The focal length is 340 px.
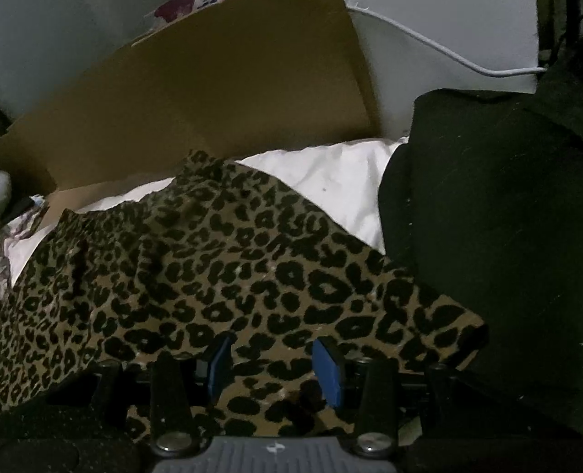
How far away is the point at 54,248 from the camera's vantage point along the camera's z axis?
1.348 feet

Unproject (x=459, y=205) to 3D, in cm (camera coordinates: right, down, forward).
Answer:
(12.4, -2.4, 23.1)

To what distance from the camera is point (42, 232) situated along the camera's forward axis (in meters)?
0.526

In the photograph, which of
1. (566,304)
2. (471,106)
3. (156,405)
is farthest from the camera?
(471,106)

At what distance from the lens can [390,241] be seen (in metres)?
0.257

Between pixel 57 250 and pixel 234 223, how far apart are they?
28.7cm

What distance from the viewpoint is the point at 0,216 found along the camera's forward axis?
22.57 inches

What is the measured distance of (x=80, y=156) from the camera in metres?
0.575

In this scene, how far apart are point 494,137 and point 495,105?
6.0 cm

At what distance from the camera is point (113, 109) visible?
17.77 inches

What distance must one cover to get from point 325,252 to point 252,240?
0.262 feet

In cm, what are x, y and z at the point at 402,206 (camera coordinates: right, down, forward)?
(9.0, -2.6, 26.9)

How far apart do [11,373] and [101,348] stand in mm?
204

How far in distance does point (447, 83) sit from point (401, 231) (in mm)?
190

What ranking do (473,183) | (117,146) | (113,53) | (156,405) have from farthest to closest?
(117,146), (113,53), (473,183), (156,405)

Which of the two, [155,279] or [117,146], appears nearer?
[155,279]

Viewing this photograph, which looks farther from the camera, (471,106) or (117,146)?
(117,146)

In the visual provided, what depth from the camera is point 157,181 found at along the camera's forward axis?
0.514 meters

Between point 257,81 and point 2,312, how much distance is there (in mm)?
509

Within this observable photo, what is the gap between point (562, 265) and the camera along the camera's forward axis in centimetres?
17.2

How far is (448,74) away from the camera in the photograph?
304 millimetres

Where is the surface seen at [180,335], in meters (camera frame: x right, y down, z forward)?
(-0.095, 0.084, 0.274)
